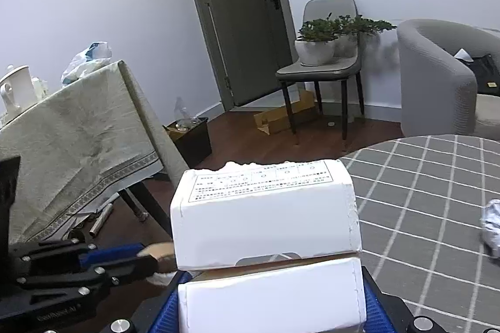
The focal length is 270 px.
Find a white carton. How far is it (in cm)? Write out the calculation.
Pixel: (234, 215)
Endpoints: (171, 221), (355, 200)
Apparent size = sqrt((355 - 171)^2 + (221 - 200)^2) = 185 px
Physical size: about 7.3 cm
Distance from the camera = focal length * physical size / apparent size = 270 * 7.3 / 185 = 10.7 cm
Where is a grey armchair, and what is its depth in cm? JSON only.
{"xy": [441, 101], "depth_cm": 72.3}
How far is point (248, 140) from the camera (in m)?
1.725
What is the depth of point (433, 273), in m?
0.173
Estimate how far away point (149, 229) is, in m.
1.175
